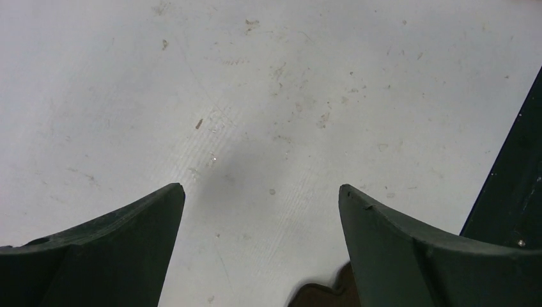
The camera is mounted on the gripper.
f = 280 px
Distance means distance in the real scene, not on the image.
(1) Between point (340, 136) and point (62, 128), what's the distance?
Solution: 30.1cm.
(2) How distant is point (480, 173) from point (188, 189)?
Solution: 36.3cm.
(3) For this image, is point (480, 173) less than 20cm away from the camera? Yes or no?
Solution: No.
